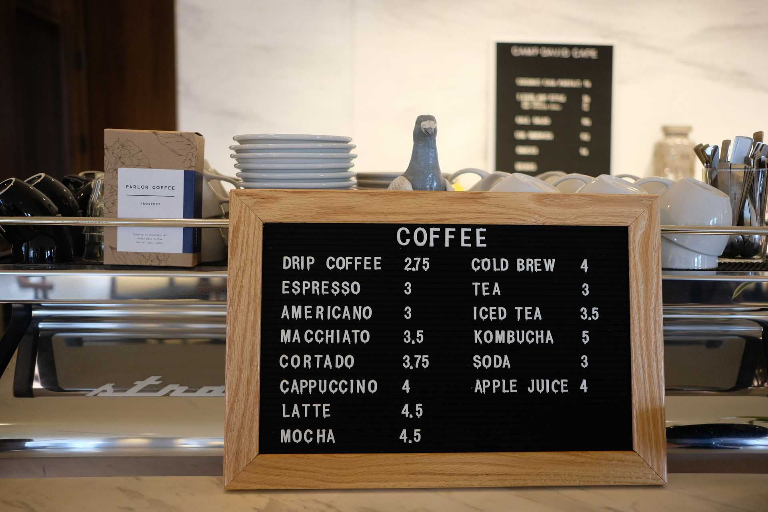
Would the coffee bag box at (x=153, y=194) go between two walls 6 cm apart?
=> no
